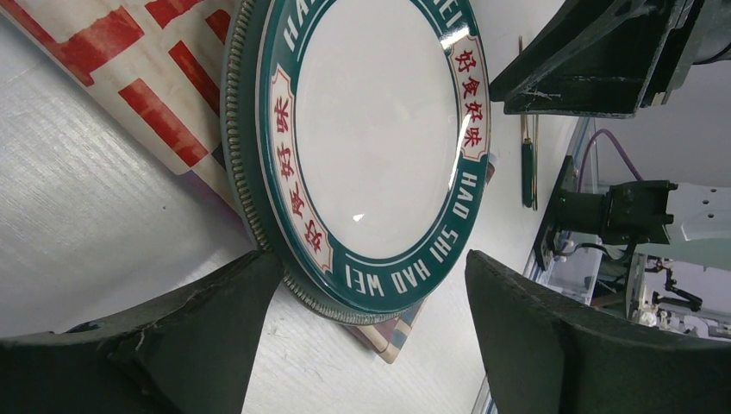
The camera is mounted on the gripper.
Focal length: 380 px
Now determine: the spot at pixel (171, 116) or the spot at pixel (474, 348), which is farther from the camera? Answer in JSON.
Answer:
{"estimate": "spot at pixel (474, 348)"}
Now determine: the spot at pixel (25, 101) or the spot at pixel (309, 321), which is farther from the camera? Answer in JSON.
Answer:
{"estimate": "spot at pixel (309, 321)"}
Range to the spot at pixel (85, 166), in inches? Answer in JSON.
Answer:
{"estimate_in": 4.9}
